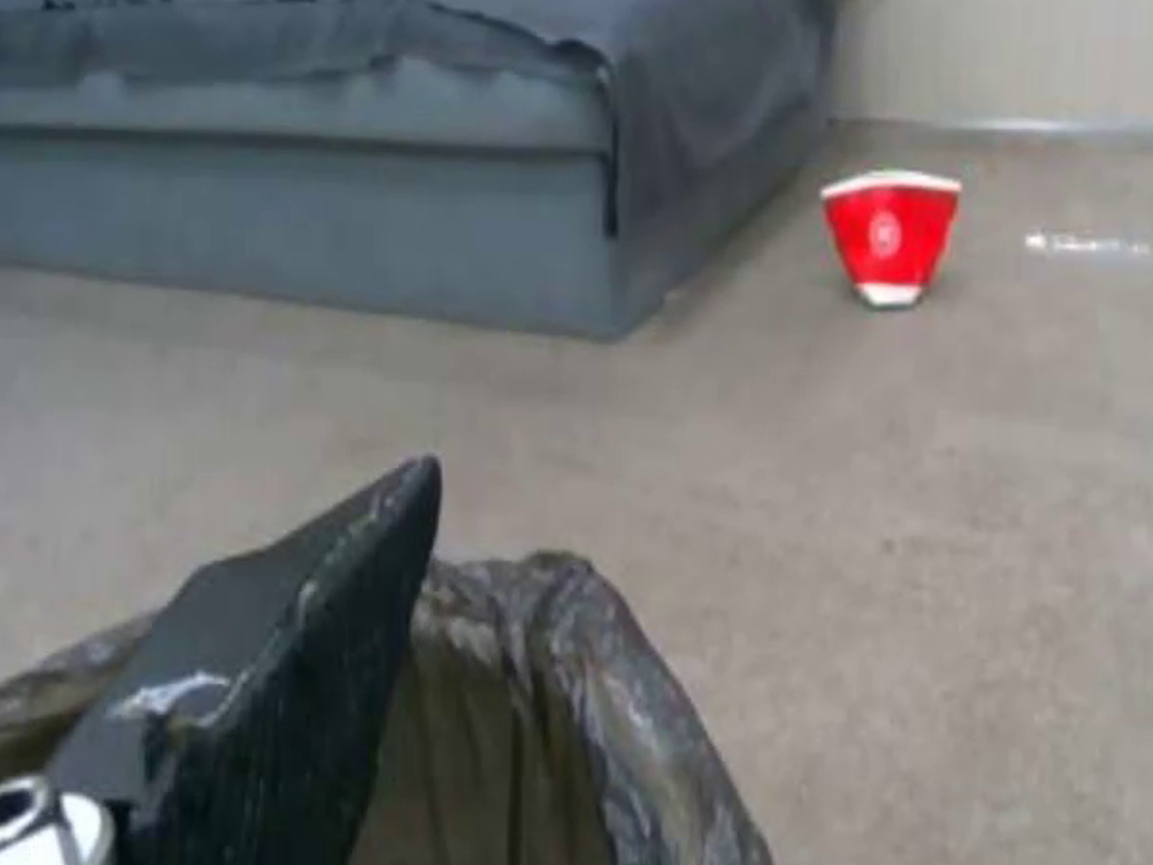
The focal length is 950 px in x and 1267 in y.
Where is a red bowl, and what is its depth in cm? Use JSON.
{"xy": [892, 234], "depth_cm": 103.8}
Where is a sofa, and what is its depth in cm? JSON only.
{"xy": [376, 155], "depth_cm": 108.4}
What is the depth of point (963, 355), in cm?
96.8
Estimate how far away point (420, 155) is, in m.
1.058
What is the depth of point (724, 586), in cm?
73.1
